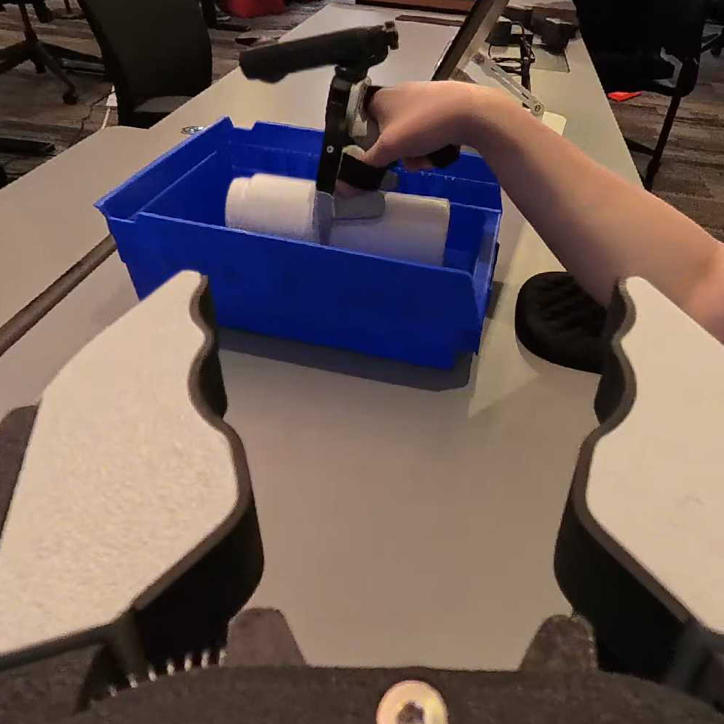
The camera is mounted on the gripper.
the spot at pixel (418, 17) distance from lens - 164.9cm.
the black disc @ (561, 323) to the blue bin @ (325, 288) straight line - 20.3cm.
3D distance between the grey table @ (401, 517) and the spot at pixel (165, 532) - 30.9cm.
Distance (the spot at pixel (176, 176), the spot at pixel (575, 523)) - 53.3cm.
